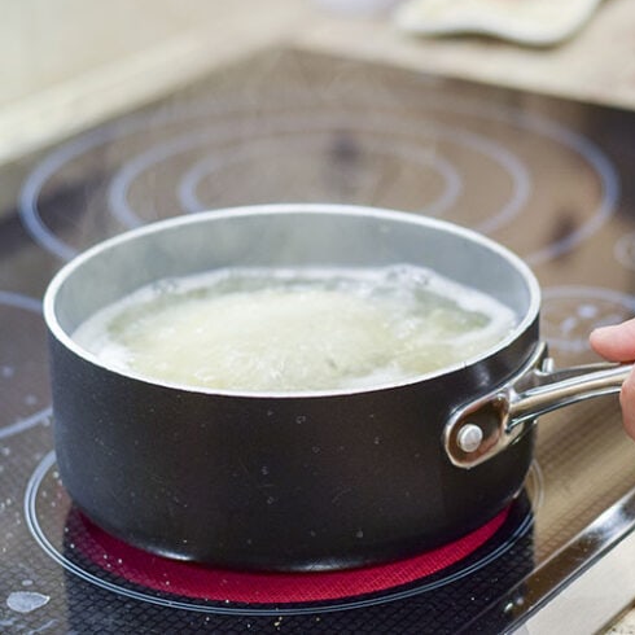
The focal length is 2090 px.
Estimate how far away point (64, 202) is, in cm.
117.1
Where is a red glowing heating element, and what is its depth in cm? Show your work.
Location: (271, 583)
Edge pixels: (96, 564), (500, 525)
Apparent span = √((500 - 96)² + (564 - 525)²) = 406 px
Actual span ≈ 15.8 cm
Distance = focal length × actual span / apparent span = 2090 × 15.8 / 406 = 81.3 cm
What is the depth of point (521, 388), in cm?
80.9
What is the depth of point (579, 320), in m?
1.024
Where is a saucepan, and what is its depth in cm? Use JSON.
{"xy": [323, 438], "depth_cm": 76.7}
